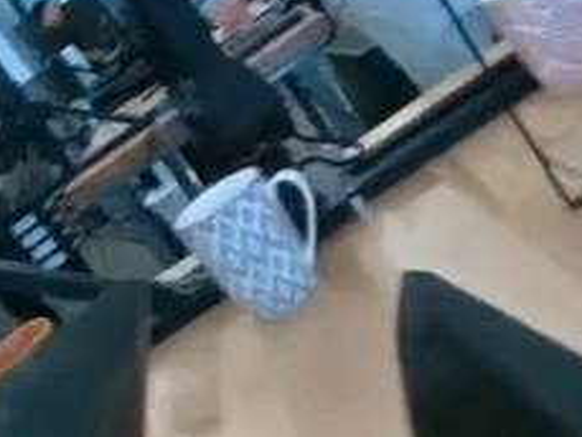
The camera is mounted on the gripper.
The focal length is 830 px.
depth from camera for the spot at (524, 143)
27.1in, roughly.
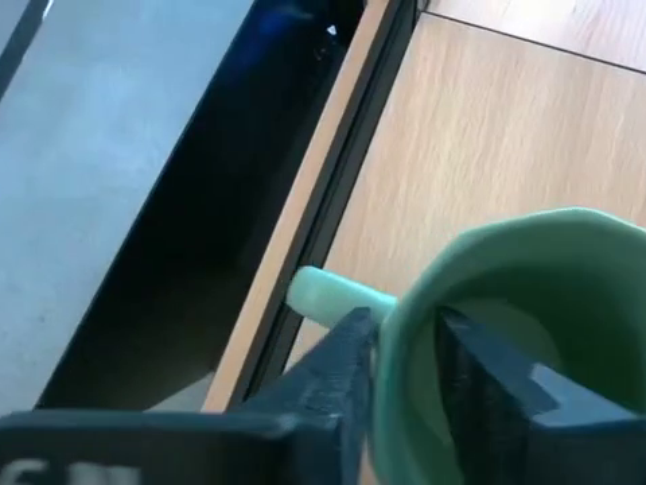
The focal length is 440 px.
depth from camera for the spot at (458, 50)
8.0in, roughly.
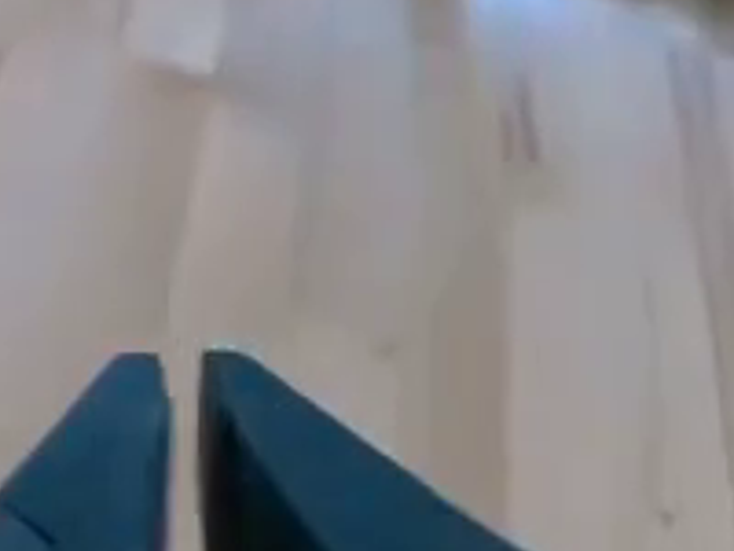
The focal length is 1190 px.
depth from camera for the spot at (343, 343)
19.2in, roughly.
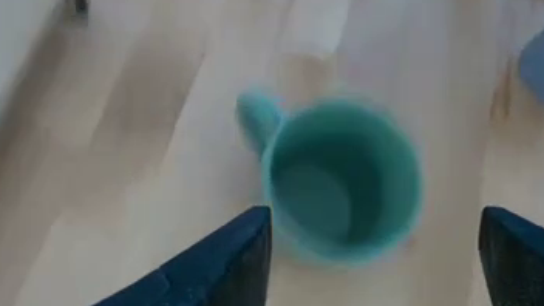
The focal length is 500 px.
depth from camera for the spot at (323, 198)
13.8in, roughly.
